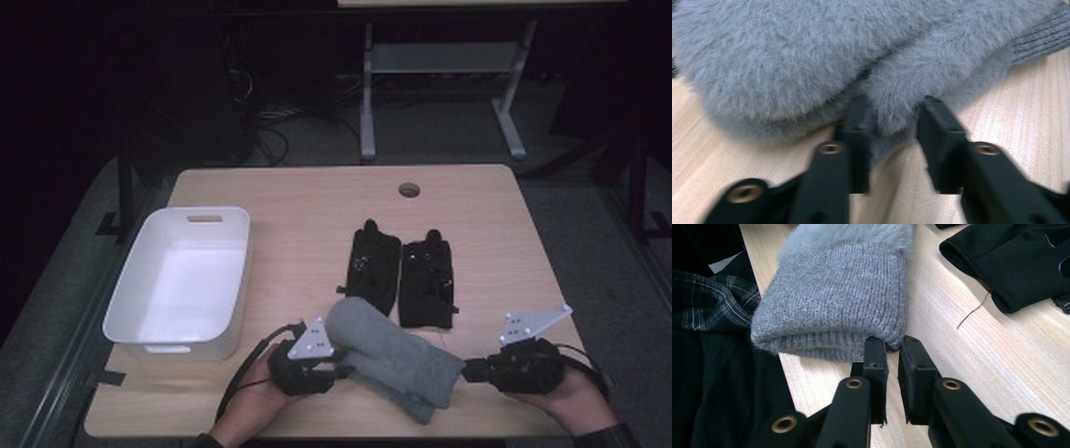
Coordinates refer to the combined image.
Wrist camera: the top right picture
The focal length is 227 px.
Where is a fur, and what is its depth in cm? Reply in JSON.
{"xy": [836, 41], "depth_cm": 10.4}
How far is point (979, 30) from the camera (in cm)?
11.2
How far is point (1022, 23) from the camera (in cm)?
12.6
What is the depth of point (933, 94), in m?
0.103
